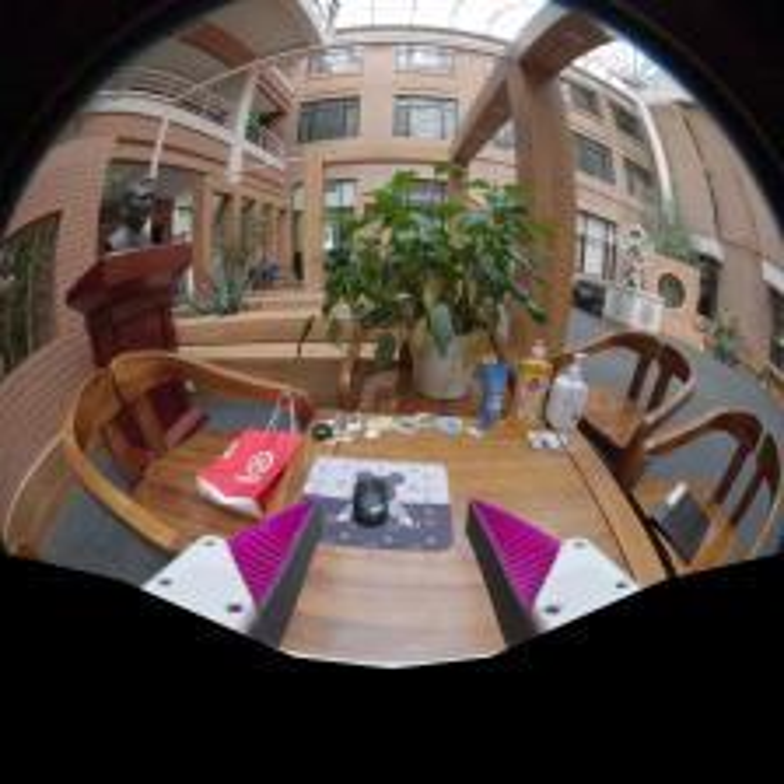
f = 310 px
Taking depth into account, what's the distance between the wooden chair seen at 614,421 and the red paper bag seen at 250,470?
1358 millimeters

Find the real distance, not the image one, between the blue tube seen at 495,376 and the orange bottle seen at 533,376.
90 millimeters

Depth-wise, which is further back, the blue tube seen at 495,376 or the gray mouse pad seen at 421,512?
the blue tube

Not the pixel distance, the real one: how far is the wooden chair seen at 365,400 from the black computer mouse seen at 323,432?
542 millimeters

